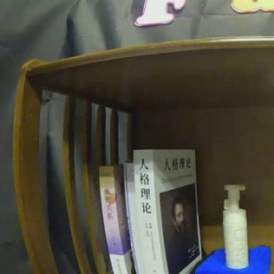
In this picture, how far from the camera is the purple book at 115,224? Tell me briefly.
Approximately 46.4 centimetres.
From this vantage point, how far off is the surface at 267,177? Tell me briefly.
Maybe 53.2 centimetres.
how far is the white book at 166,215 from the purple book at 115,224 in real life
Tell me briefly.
~9.7 centimetres
